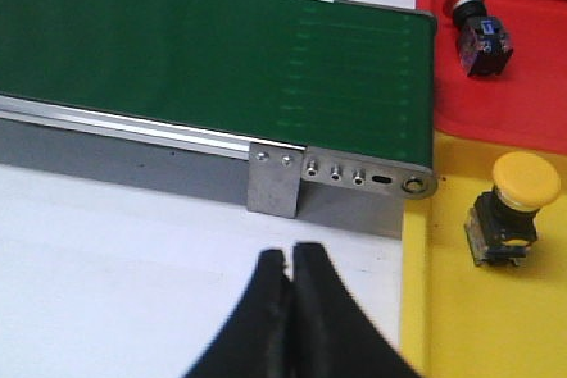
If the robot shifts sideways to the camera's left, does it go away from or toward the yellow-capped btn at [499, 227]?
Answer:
Away from
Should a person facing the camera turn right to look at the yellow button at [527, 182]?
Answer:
No
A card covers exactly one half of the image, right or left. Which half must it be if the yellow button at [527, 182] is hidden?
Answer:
Right
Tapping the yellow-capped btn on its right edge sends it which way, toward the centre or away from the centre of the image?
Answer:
Toward the centre
